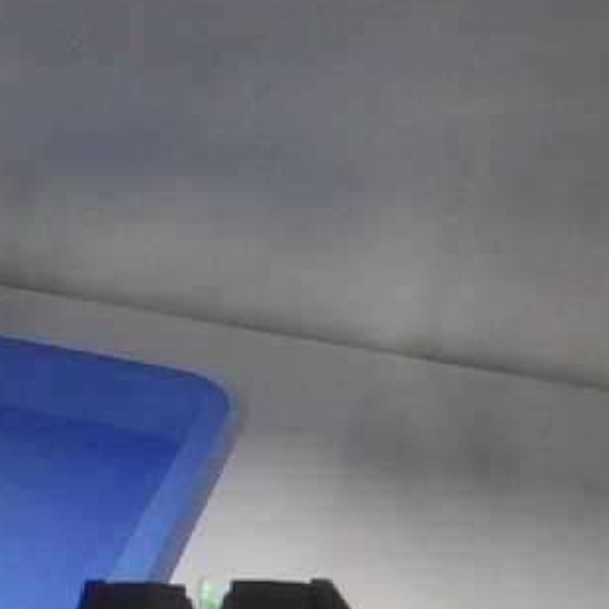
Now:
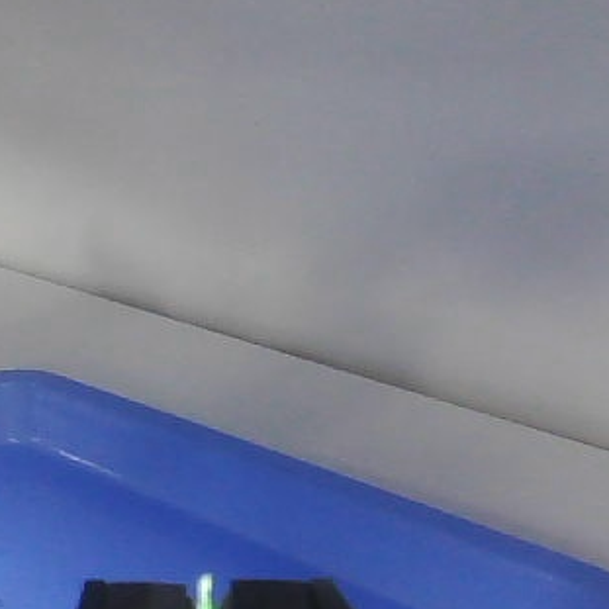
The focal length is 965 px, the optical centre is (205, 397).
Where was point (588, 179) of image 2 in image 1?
[155, 132]
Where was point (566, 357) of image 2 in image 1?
[155, 258]
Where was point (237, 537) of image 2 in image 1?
out of view
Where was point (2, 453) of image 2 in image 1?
out of view
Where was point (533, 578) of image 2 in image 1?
[143, 383]
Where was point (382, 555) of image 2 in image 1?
[47, 387]
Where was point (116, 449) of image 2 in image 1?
out of view
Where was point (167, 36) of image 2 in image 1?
out of view
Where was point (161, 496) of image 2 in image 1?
out of view
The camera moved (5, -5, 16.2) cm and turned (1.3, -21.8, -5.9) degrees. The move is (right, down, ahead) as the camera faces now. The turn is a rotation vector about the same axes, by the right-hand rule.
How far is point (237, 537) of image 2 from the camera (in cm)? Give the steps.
In image 1: out of view, so can't triangulate
Depth by eye: about 39.3 cm
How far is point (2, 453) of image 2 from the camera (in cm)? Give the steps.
In image 1: out of view, so can't triangulate
Depth by eye: about 45.3 cm
